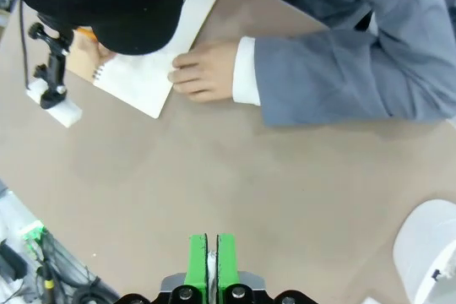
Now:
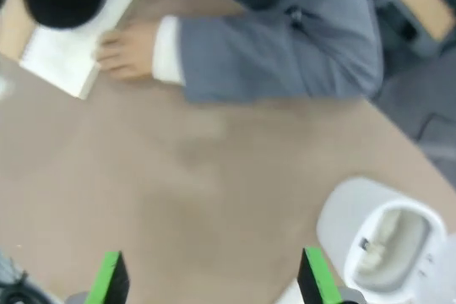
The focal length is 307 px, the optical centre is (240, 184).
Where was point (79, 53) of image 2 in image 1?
[154, 73]
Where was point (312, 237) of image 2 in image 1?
[387, 259]
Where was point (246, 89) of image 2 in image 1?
[327, 113]
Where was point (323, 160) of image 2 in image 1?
[403, 184]
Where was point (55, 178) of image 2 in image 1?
[134, 194]
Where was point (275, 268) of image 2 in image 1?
[350, 287]
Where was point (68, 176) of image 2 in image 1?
[148, 193]
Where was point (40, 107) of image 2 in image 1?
[117, 125]
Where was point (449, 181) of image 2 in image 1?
out of view
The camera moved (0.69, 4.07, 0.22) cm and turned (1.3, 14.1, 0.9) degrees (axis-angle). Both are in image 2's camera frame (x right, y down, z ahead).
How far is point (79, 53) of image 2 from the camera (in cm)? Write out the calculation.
Match in image 1: (154, 73)
Lens distortion: too large to triangulate
Depth ≈ 39.0 cm
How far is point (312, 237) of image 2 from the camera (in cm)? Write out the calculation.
Match in image 1: (387, 259)
Lens distortion: too large to triangulate
Depth ≈ 46.1 cm
